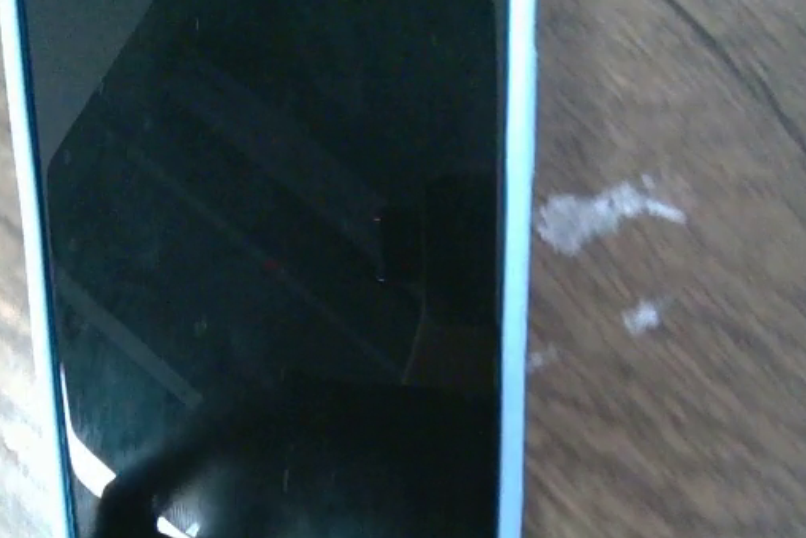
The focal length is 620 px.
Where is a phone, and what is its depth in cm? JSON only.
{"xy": [276, 175], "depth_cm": 8.7}
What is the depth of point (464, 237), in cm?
8.3
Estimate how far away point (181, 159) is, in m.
0.089
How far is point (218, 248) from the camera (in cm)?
9.0
